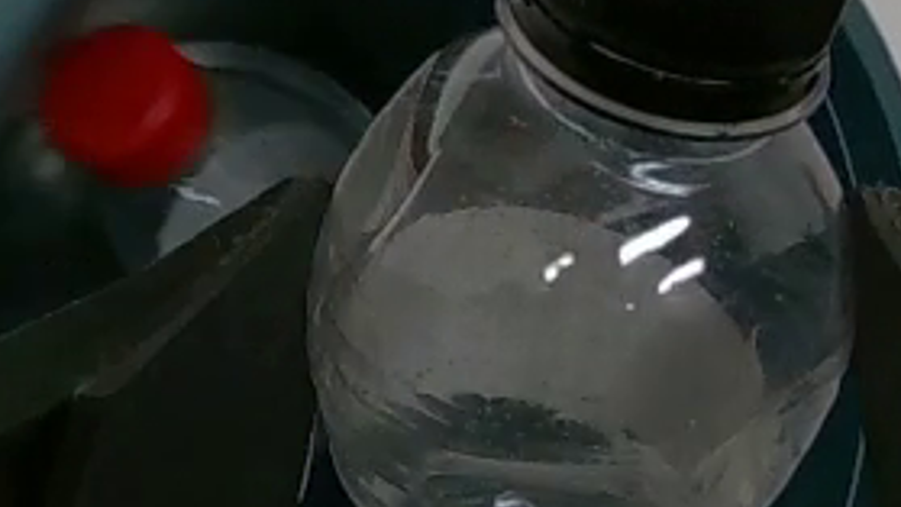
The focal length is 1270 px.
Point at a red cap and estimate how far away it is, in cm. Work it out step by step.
Position in the image: (124, 98)
Endpoints: (72, 158), (177, 53)
Apparent span = sqrt((177 - 72)^2 + (158 - 53)^2) = 148 px
True span ≈ 2.9 cm
Depth = focal length * true span / apparent span = 1270 * 2.9 / 148 = 24.9 cm
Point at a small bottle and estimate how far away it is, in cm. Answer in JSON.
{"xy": [188, 130], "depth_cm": 26.0}
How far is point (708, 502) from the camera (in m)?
0.14
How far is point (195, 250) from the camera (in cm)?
11.7
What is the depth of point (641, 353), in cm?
13.1
